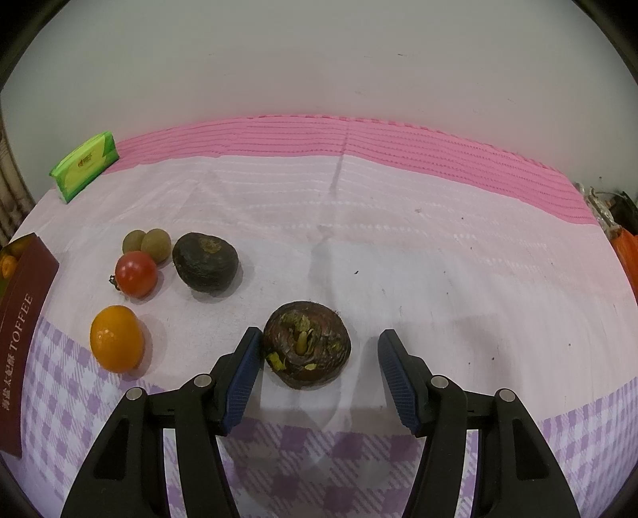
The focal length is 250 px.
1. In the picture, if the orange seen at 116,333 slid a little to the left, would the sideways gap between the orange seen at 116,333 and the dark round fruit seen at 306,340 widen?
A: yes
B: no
A: yes
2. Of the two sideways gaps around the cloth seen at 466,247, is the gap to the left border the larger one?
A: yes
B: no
A: yes
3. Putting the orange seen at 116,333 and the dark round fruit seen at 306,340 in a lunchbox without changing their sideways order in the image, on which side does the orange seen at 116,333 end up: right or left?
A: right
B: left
B: left
